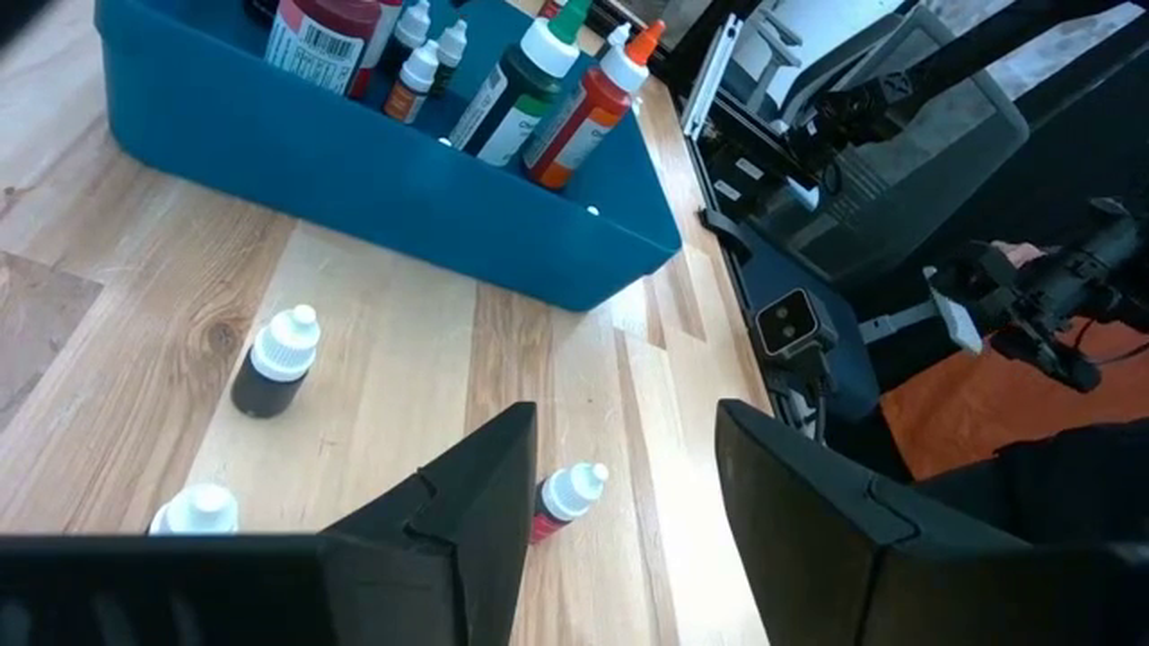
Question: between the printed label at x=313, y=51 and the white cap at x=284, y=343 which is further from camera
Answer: The printed label, by depth.

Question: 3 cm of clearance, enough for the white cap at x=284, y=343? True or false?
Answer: True.

